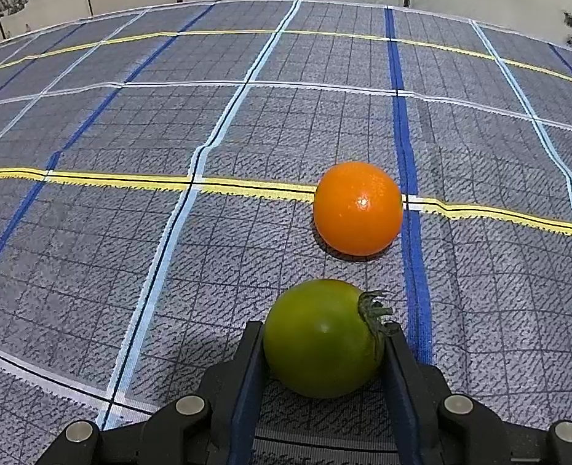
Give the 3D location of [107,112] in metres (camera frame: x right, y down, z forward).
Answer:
(-0.129, -0.084, 0.239)

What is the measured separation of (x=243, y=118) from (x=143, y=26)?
0.268m

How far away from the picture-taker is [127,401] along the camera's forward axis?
0.376 ft

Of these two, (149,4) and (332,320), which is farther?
(149,4)

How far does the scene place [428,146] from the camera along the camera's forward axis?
19.5 cm

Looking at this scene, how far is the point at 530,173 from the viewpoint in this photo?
0.590ft

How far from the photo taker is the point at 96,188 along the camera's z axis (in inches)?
7.35

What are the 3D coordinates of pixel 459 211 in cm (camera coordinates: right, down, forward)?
(8.0, -1.0, 16.2)

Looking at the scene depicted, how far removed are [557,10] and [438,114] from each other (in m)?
0.589

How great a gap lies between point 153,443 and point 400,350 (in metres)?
0.065

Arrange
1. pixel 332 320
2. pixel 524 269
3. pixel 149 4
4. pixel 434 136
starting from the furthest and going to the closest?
1. pixel 149 4
2. pixel 434 136
3. pixel 524 269
4. pixel 332 320

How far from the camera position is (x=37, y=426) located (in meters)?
0.106

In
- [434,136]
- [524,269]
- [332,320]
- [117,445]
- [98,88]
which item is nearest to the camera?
[117,445]

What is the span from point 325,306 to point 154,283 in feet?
0.262

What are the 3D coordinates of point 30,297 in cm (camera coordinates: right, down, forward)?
(-11.8, 2.9, 14.3)

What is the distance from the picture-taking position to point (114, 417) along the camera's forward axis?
4.35 inches

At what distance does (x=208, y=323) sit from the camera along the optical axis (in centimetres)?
13.4

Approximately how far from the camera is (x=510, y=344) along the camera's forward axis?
11.8 centimetres

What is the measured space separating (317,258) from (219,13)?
34.8 cm

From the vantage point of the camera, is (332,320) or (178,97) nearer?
(332,320)

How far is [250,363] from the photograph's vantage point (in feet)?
0.309

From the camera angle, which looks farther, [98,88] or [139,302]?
[98,88]

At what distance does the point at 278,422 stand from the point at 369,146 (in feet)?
0.480
